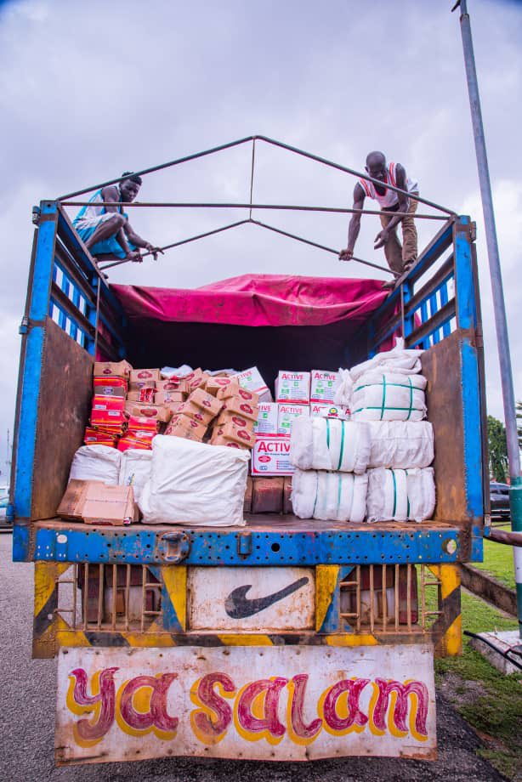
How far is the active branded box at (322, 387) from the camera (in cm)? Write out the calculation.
Edge pixels: (324, 370), (324, 403)
True span ≈ 27.5 cm
Apparent span = 403 - 370 = 33 px
Focal length ≈ 510 px
Distance = focal length · true span / apparent span = 510 · 27.5 / 33 = 425.0 cm
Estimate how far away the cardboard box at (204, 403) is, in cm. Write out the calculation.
Edge pixels: (190, 393), (220, 411)
True span ≈ 24.7 cm
Apparent span = √((220 - 190)² + (411 - 393)²) = 35 px
Distance = focal length · true span / apparent span = 510 · 24.7 / 35 = 359.9 cm
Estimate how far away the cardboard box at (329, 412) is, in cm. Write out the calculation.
Edge pixels: (310, 409), (349, 413)
True span ≈ 31.9 cm
Apparent span = √((349 - 310)² + (413 - 409)²) = 39 px
Distance = focal length · true span / apparent span = 510 · 31.9 / 39 = 417.2 cm
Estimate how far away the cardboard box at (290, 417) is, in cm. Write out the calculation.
Edge pixels: (277, 413), (309, 413)
True span ≈ 25.3 cm
Apparent span = 309 - 277 = 32 px
Distance = focal length · true span / apparent span = 510 · 25.3 / 32 = 403.2 cm
